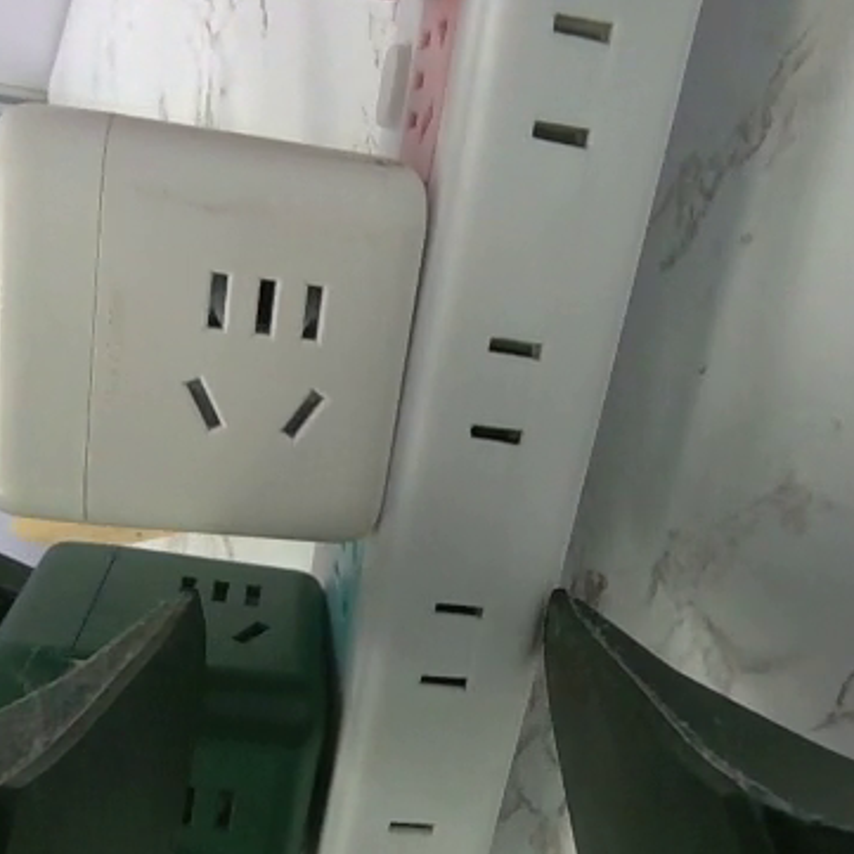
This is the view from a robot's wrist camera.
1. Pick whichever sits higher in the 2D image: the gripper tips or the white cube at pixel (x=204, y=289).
The white cube at pixel (x=204, y=289) is higher in the 2D image.
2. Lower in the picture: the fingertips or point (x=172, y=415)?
In the picture, the fingertips appear lower than point (x=172, y=415).
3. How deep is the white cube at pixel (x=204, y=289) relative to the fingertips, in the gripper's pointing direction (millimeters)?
Still 19 millimeters.
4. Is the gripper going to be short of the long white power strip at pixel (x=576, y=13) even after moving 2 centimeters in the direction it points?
Yes.
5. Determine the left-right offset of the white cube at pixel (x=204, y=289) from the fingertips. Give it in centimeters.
About 2 centimeters left, I think.
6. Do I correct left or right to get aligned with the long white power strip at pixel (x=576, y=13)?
Right, no doubt.
